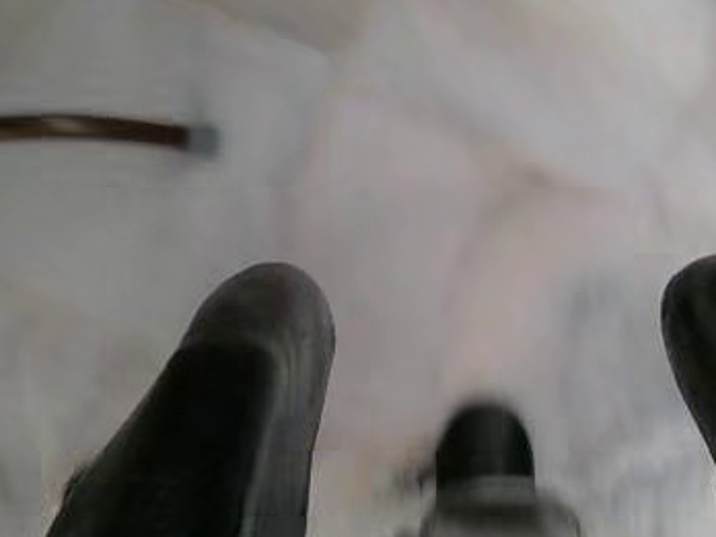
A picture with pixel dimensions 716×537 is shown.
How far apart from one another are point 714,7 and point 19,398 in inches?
24.89

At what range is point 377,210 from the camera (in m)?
0.639

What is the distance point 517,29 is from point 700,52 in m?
0.141

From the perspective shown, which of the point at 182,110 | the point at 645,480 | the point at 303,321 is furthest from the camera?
the point at 182,110

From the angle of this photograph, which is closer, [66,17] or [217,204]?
[217,204]

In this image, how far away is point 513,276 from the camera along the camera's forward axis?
61.9 centimetres

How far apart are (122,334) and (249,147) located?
182 millimetres

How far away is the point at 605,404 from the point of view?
59.7 centimetres

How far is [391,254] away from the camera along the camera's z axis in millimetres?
633

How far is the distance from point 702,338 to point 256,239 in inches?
22.47

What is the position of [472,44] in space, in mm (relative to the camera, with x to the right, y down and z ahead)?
(90, -177, 650)

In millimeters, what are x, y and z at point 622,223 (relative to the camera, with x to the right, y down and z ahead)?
(199, -33, 615)

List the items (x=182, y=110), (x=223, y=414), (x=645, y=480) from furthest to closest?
(x=182, y=110)
(x=645, y=480)
(x=223, y=414)

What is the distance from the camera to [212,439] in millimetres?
63

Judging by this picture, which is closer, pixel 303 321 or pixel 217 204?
pixel 303 321

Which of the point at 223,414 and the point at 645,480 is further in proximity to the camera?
the point at 645,480

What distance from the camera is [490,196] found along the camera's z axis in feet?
2.066

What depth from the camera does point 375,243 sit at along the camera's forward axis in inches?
25.02

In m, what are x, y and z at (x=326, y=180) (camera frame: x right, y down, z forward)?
(-0.025, -0.069, 0.649)

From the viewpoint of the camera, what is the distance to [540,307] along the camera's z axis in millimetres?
613

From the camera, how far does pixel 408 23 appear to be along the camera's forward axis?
66.2 cm

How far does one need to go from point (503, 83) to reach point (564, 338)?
203 millimetres

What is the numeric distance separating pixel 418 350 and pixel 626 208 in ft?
0.622
